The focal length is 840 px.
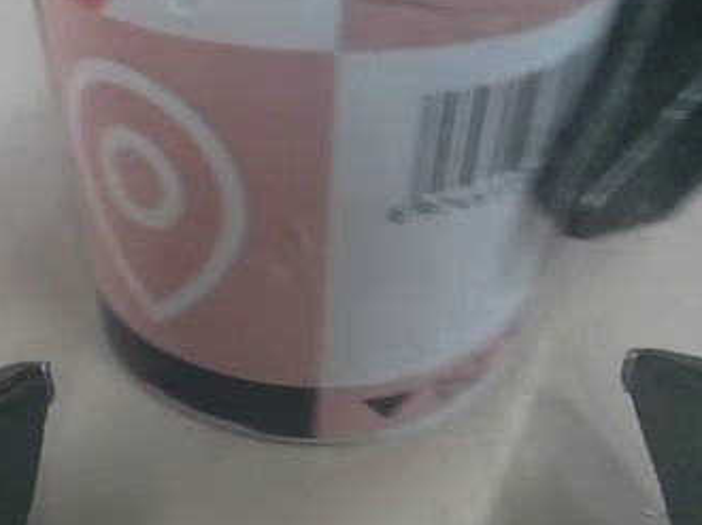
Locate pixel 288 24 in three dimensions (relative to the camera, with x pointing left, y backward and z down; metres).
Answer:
(0.006, -0.075, -0.021)

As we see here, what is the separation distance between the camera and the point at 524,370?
12.9 centimetres

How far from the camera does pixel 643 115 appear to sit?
0.296ft

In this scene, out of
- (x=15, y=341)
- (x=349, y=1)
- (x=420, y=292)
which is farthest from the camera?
(x=15, y=341)

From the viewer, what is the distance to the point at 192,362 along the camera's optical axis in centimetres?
10.8

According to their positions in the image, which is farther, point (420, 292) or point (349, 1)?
point (420, 292)

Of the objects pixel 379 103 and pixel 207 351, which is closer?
pixel 379 103

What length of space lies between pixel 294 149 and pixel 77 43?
0.025 meters

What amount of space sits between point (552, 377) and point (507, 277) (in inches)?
1.18

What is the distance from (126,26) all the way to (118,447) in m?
0.057

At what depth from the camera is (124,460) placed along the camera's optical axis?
10.9 cm

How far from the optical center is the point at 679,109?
0.090 m

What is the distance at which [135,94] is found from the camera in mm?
84

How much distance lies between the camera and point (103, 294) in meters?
0.116

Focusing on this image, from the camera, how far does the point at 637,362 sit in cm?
10.1

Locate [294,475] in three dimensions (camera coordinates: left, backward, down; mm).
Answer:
(8, -110, 28)

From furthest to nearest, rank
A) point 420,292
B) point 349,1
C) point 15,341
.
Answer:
point 15,341
point 420,292
point 349,1

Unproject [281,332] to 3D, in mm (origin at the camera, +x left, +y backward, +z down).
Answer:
(8, -100, 8)

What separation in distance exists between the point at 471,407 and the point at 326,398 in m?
0.025

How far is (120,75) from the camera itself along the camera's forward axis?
0.084m

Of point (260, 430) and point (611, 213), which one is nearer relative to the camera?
point (611, 213)
